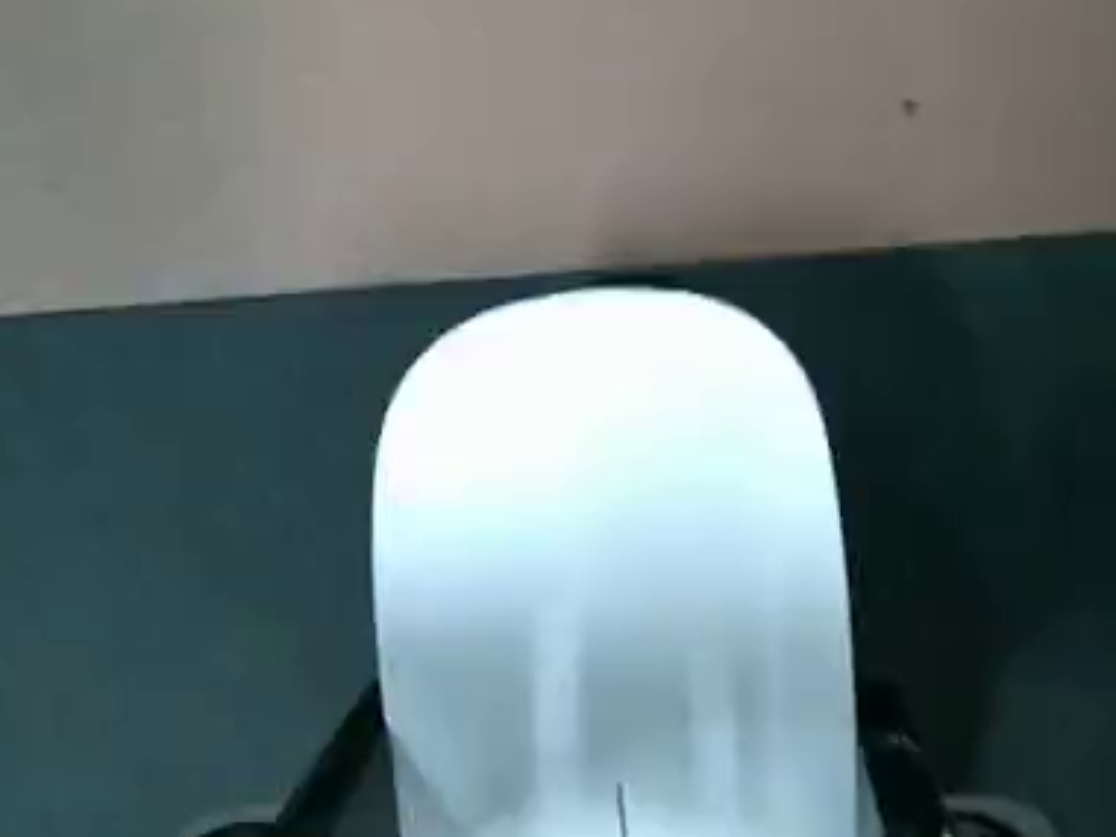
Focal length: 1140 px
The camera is 17.0 centimeters above the table.
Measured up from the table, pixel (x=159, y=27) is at 0.0 centimeters.
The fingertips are 2.3 centimeters off the table.
